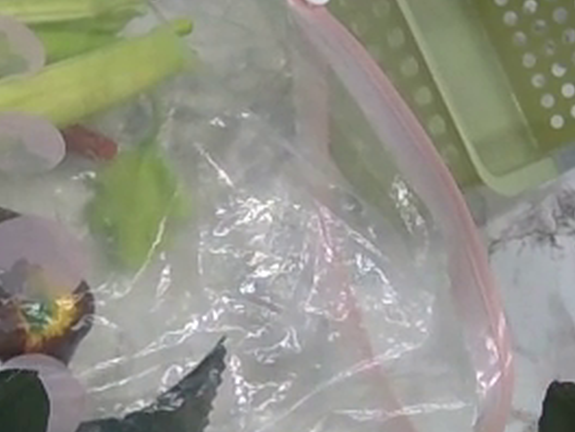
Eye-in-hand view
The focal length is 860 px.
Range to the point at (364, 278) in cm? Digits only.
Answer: 28
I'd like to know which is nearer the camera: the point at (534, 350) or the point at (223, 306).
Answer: point at (223, 306)
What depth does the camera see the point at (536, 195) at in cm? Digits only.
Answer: 56
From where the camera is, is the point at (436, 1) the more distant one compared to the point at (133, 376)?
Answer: yes
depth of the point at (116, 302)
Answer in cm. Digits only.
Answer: 24
